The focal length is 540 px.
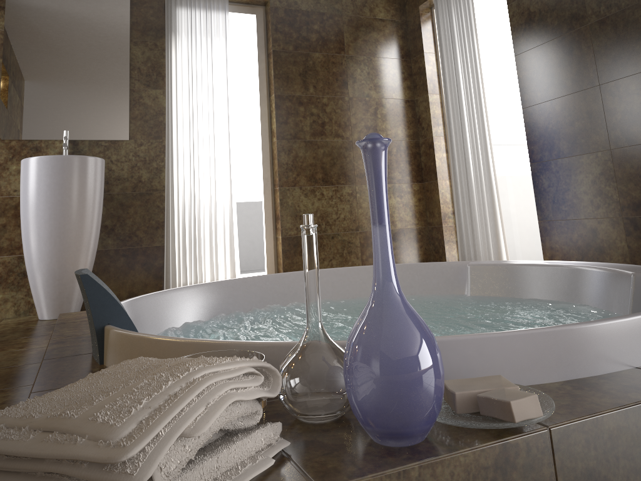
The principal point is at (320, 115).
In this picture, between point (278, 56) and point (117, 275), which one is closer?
point (117, 275)

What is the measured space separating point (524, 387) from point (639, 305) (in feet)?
3.41

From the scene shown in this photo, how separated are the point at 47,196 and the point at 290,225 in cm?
166

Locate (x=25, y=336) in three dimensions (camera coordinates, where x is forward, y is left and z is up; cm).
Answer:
(249, 136, -102)

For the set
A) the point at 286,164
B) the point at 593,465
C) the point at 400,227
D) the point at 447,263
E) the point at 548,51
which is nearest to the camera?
the point at 593,465

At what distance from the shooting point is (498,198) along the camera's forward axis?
3635mm

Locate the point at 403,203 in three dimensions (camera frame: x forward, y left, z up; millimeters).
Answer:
(4389, -673, -707)

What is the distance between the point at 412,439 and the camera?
0.68m

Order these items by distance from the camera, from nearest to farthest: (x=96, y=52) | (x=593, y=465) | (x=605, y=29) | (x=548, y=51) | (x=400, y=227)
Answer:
(x=593, y=465) < (x=605, y=29) < (x=548, y=51) < (x=96, y=52) < (x=400, y=227)

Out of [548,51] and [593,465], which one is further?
[548,51]

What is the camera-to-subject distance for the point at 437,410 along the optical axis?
2.28 feet

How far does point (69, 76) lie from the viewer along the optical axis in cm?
359

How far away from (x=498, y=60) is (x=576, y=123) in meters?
1.46

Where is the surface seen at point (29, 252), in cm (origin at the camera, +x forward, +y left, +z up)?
(300, 161, -76)

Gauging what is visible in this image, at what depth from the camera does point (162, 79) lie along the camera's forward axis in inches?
151

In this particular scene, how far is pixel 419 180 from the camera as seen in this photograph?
4.49 m

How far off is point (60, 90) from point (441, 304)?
109 inches

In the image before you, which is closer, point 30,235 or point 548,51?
point 30,235

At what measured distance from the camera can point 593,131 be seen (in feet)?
9.84

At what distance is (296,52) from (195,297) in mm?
2483

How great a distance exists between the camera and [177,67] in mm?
3887

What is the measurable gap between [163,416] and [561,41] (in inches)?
126

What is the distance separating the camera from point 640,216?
274 centimetres
